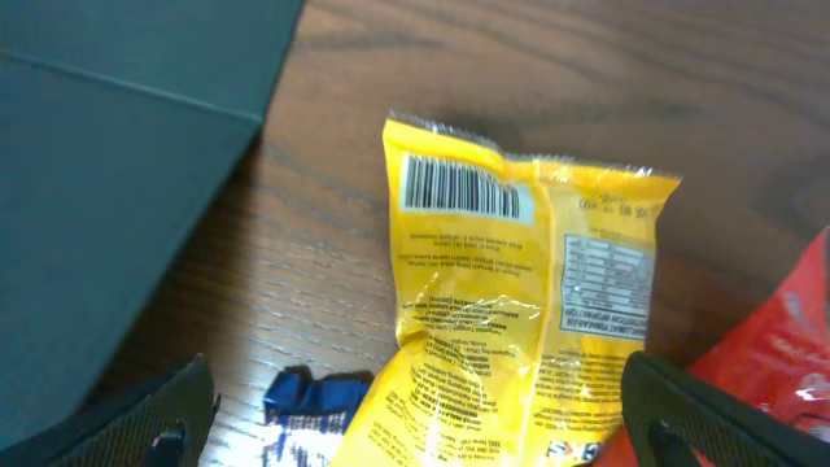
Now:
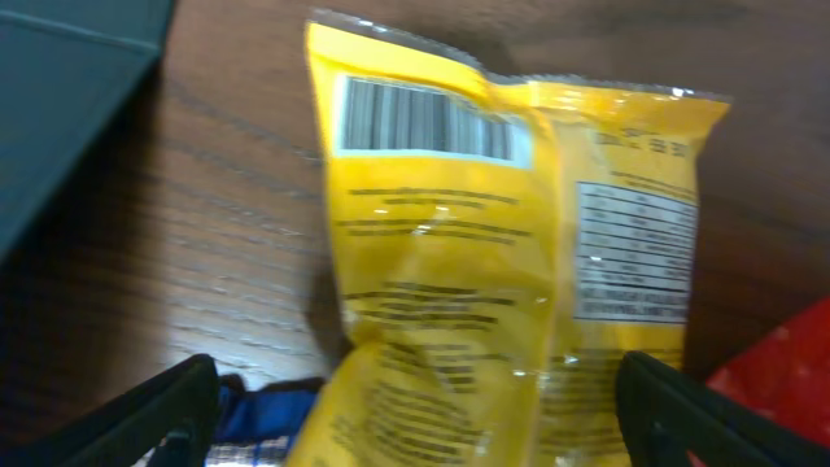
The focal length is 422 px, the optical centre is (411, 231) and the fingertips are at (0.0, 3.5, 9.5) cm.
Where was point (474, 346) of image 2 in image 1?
[490, 344]
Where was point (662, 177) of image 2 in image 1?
[627, 232]
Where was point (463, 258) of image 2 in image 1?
[485, 283]
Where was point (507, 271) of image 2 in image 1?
[515, 294]
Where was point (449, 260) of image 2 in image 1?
[475, 284]
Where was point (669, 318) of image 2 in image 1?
[631, 335]
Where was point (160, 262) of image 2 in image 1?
[251, 278]
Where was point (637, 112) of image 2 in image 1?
[611, 184]
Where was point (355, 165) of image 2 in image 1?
[414, 217]
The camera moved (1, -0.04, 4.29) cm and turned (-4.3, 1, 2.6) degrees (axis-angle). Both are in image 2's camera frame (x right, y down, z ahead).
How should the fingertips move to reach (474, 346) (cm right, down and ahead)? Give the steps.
Match in image 1: (490, 344)
Lens distortion: small
Corrected for the turn = (490, 344) rotated by (4.3, -1, -2.6) degrees = (485, 307)
Shift in y = 307 - 346 = -39 px
Pixels from centre = 307 - 231 = 76 px
Depth = (focal length · move down - pixels from centre · move ahead) / shift = (422 · (-0.04) - 76 · 4.29) / (-39) = (-16.88 - 326.04) / (-39) = -342.92 / (-39) = 8.8 cm
Right of the camera = (x - centre x) · depth / focal length = (474 - 411) · 8.8 / 422 = 1.3 cm
Down from the camera = (y - centre y) · depth / focal length = (346 - 231) · 8.8 / 422 = 2.4 cm
Offset = (right, down, depth) - fingertips = (1.3, 2.4, 8.8) - (0.0, 3.5, 9.5) = (1.3, -1.1, -0.7) cm
Would the fingertips close on that exact spot? maybe
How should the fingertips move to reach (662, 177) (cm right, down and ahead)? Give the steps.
Match in image 1: (627, 232)
Lens distortion: small
Corrected for the turn = (627, 232) rotated by (4.3, -1, -2.6) degrees = (618, 191)
Shift in x = 618 - 662 = -44 px
Pixels from centre = 618 - 411 = 207 px
Depth = (focal length · move right - pixels from centre · move ahead) / shift = (422 · 1 - 207 · 4.29) / (-44) = (422 - 888.03) / (-44) = -466.03 / (-44) = 10.6 cm
Right of the camera = (x - centre x) · depth / focal length = (662 - 411) · 10.6 / 422 = 6.3 cm
Down from the camera = (y - centre y) · depth / focal length = (177 - 231) · 10.6 / 422 = -1.4 cm
Offset = (right, down, depth) - fingertips = (6.3, -1.4, 10.6) - (0.0, 3.5, 9.5) = (6.3, -4.9, 1.1) cm
Would the fingertips close on that exact spot? no
